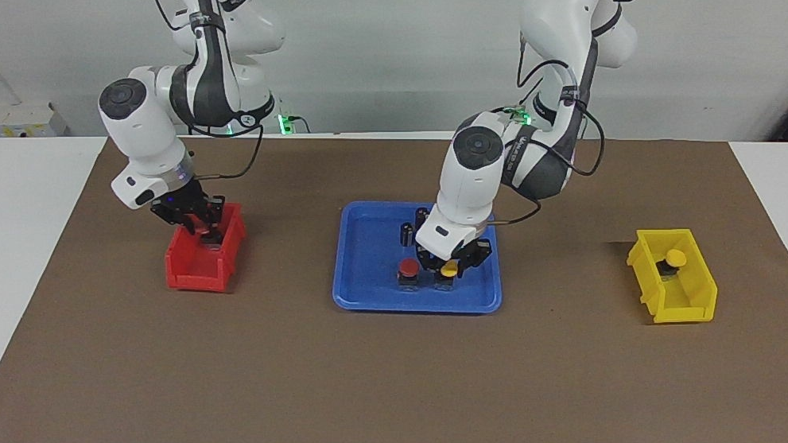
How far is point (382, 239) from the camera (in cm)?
106.2
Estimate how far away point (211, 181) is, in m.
1.149
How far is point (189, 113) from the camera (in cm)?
78.6
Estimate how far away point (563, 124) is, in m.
0.728
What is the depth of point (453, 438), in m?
0.832
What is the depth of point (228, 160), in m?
1.190
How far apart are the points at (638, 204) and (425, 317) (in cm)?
58.1
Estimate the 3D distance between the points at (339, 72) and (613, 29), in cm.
103.7
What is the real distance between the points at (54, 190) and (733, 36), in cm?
217.2
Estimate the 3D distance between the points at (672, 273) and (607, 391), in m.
0.288
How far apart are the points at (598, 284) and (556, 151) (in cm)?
40.8
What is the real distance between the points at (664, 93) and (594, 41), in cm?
144.9
